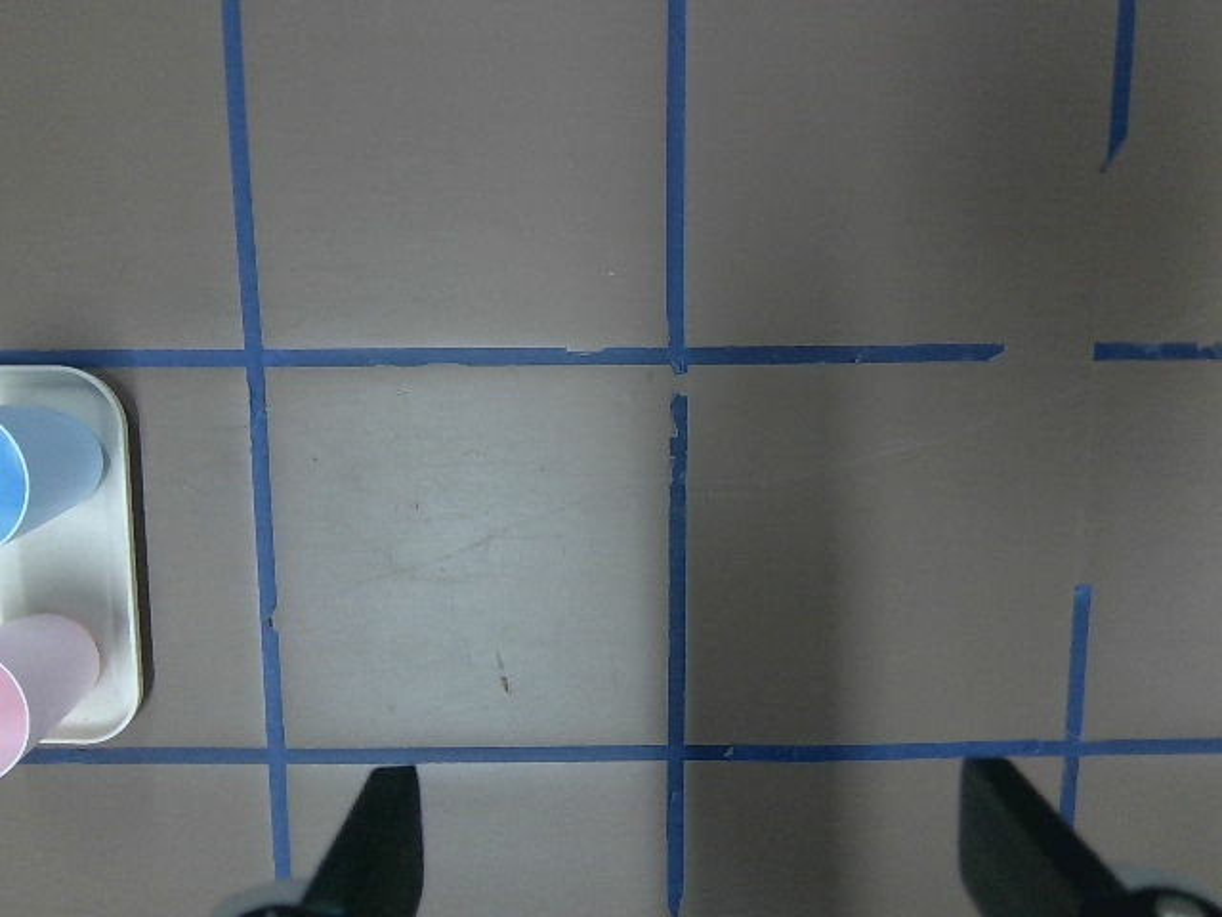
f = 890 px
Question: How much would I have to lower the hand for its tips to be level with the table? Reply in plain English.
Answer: I'd estimate 35.7 centimeters.

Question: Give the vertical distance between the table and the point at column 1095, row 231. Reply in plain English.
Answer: Its height is 0.0 centimeters.

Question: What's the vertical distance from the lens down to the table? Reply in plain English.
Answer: The camera is at 50.7 centimeters.

